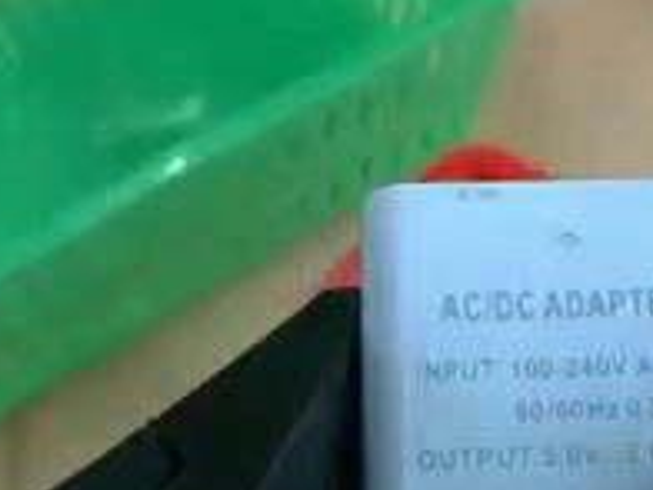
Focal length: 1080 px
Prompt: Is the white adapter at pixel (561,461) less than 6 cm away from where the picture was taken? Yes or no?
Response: No.

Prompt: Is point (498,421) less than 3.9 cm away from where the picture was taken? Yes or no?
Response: No.

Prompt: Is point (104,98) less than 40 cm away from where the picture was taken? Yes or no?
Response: Yes.

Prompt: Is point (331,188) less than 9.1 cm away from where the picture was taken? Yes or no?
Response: No.

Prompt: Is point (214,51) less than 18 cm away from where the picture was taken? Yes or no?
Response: No.

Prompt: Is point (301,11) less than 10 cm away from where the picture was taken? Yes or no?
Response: No.

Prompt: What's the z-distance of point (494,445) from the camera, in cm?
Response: It's about 8.8 cm away.

